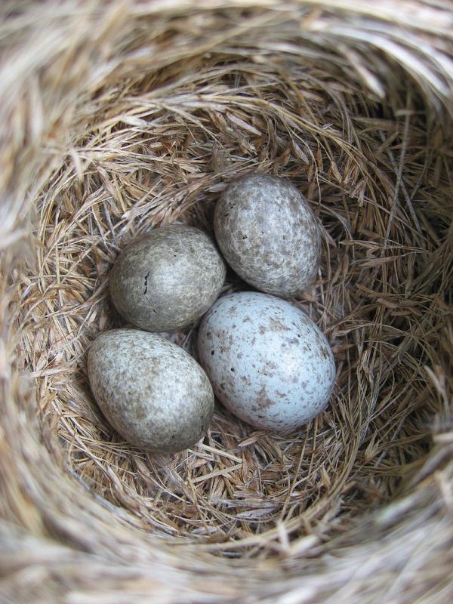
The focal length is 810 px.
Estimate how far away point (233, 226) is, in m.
0.121
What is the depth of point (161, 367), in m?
0.114
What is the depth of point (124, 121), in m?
0.112
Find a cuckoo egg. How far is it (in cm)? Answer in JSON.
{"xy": [266, 359], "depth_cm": 11.7}
